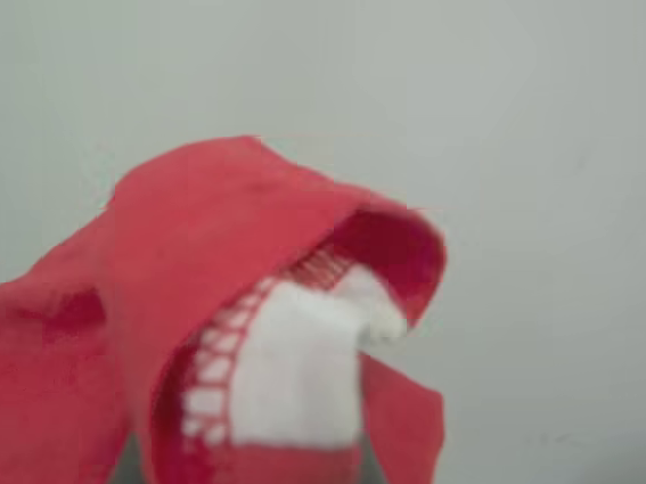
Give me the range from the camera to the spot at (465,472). Approximately 63.3 cm.
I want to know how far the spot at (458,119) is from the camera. Approximately 50.1 cm.
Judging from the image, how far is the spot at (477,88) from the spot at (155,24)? Approximately 33.8 cm.
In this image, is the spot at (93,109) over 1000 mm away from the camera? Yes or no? No.
